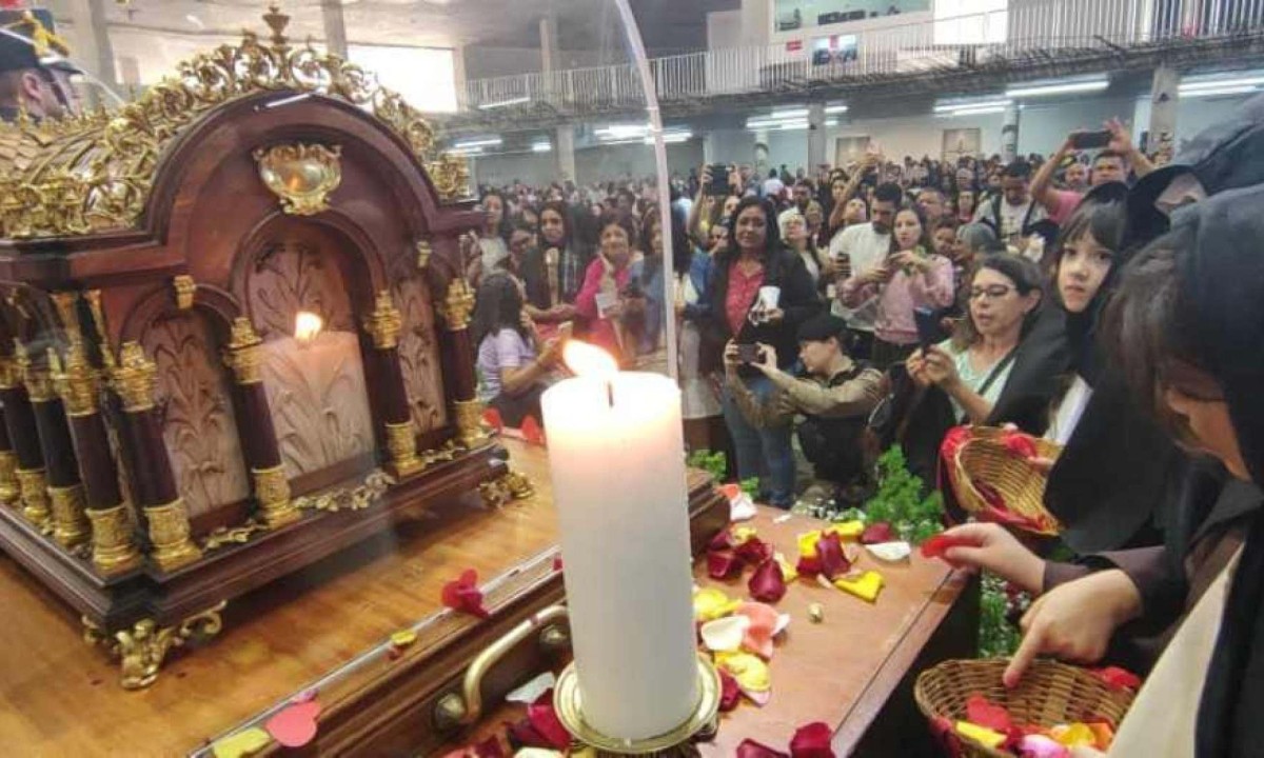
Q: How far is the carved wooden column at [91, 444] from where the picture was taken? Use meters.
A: About 1.310 meters
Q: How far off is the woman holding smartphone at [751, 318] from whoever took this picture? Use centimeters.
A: About 305.9 centimeters
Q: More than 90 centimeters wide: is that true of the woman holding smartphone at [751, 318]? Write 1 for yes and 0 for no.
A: 0
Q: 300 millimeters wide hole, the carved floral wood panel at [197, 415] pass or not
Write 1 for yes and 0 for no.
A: 1
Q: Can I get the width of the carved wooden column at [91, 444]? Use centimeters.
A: About 4.9 centimeters
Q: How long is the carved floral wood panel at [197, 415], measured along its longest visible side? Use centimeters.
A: About 29.4 centimeters
